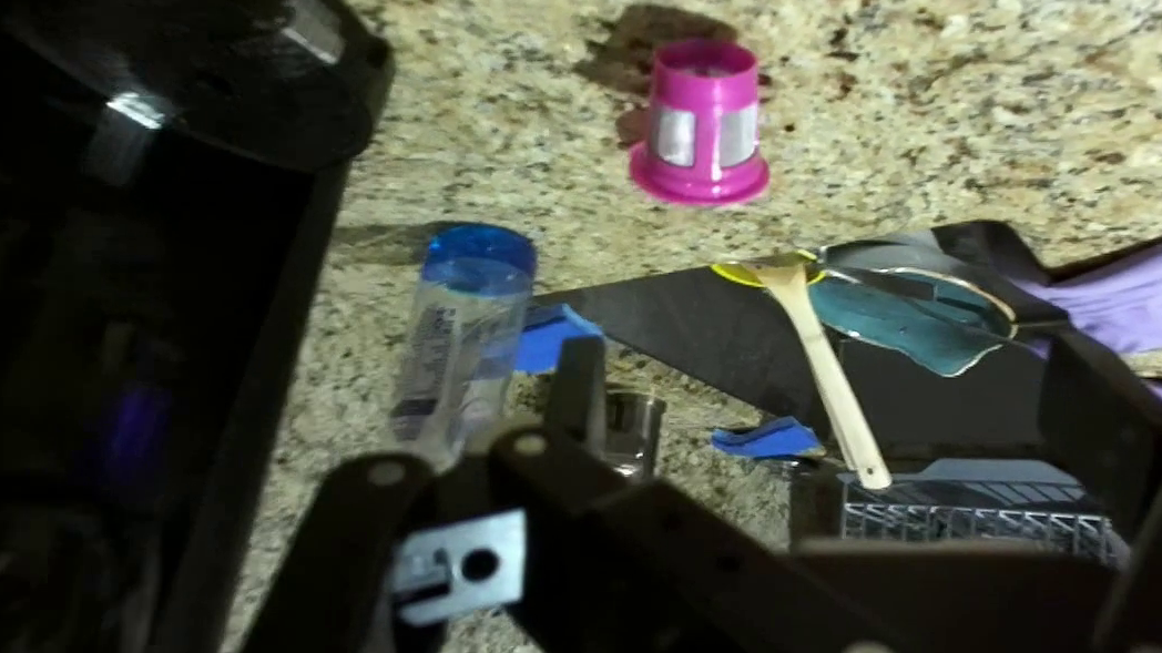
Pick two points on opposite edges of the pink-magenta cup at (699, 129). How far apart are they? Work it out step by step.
Real size ≈ 6.2 cm
Opposite edges: (699, 40), (699, 205)
Size in pixels = 205 - 40 = 165 px
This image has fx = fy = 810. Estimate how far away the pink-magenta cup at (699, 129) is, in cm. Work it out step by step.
Depth = focal length * real size / size in pixels = 810 * 6.2 / 165 = 30.4 cm
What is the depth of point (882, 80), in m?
0.296
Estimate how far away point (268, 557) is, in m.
0.597
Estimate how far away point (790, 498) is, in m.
1.138
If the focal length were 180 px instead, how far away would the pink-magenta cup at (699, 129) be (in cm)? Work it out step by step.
Depth = focal length * real size / size in pixels = 180 * 6.2 / 165 = 6.8 cm
